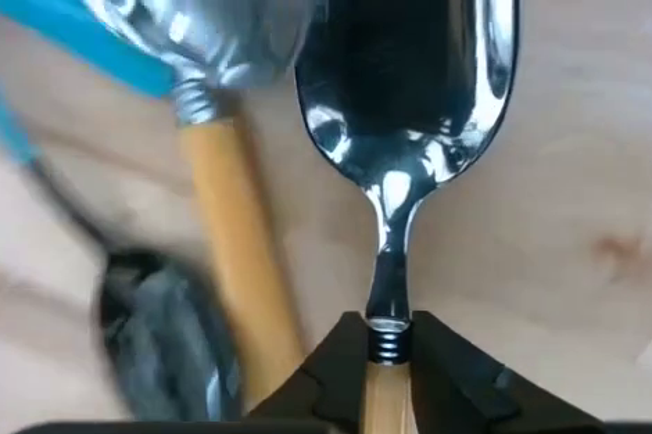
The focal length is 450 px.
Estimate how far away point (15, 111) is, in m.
0.119
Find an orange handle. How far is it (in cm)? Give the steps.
Position in the image: (253, 290)
Endpoints: (216, 268), (275, 253)
Apparent size = sqrt((275 - 216)**2 + (268 - 253)**2) = 61 px
True size ~ 1.6 cm
Depth = focal length * true size / apparent size = 450 * 1.6 / 61 = 11.8 cm
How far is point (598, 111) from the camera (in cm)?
10.3
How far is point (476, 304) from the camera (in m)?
0.123
